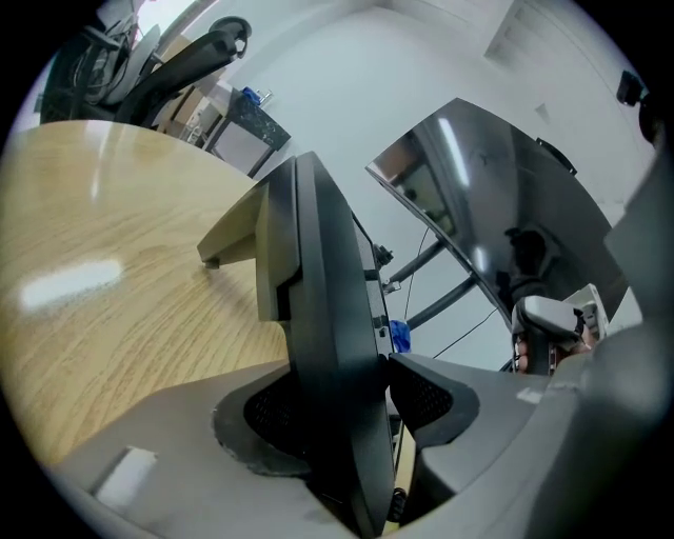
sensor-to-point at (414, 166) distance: 53.1 centimetres
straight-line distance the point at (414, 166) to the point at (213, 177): 66.3 centimetres
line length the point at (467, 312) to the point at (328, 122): 131.3 centimetres
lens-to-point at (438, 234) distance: 50.3 centimetres
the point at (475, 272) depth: 41.7 centimetres
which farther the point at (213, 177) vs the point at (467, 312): the point at (467, 312)
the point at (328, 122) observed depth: 77.1 centimetres
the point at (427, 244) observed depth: 71.2 centimetres
